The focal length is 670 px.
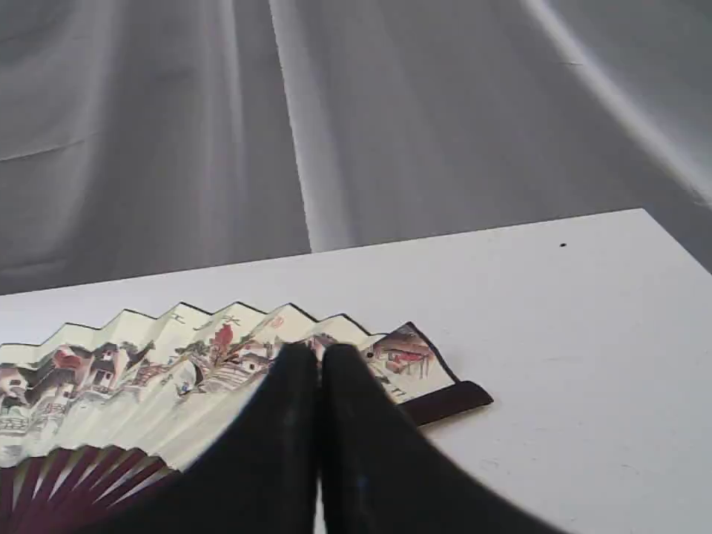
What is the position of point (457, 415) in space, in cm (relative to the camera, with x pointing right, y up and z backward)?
(6.5, -9.6, -44.6)

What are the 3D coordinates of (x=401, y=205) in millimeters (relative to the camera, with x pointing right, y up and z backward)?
(73, 98, -1073)

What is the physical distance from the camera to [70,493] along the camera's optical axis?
16.51 inches

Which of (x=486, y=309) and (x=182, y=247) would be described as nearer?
(x=486, y=309)

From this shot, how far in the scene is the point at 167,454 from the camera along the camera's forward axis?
43.7 cm

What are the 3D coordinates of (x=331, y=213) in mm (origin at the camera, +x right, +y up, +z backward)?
(-40, 87, -1081)

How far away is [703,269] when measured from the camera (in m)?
0.559

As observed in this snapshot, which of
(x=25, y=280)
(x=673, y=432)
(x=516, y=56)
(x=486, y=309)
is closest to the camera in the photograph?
(x=673, y=432)

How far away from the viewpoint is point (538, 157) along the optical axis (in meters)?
1.033

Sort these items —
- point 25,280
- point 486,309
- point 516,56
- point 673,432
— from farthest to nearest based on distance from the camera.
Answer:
point 25,280 → point 516,56 → point 486,309 → point 673,432

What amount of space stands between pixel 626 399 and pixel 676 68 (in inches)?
27.50

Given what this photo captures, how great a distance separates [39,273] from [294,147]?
516 mm

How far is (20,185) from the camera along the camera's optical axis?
1076mm

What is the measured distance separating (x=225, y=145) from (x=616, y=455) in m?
0.787

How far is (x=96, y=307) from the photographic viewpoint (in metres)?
0.669

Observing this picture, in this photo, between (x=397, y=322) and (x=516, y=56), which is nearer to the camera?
(x=397, y=322)

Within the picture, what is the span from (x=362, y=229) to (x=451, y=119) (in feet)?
0.738

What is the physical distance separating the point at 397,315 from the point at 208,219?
0.608 m

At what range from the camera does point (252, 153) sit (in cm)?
104.0

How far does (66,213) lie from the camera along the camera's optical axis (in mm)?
1098

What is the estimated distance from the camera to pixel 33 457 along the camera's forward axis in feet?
1.512

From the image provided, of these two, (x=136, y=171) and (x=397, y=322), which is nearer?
(x=397, y=322)

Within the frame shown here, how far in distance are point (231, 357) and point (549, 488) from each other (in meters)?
0.259
